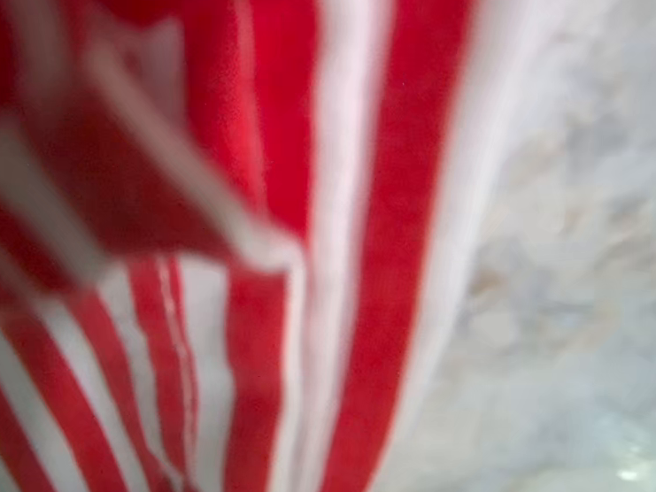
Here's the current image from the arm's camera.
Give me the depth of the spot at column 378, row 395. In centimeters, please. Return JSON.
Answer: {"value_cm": 7.8}
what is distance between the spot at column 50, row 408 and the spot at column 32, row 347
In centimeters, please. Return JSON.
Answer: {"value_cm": 1.0}
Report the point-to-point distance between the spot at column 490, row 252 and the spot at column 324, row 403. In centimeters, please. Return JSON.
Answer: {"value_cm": 2.6}
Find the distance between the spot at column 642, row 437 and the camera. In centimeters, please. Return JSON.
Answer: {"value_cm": 8.9}
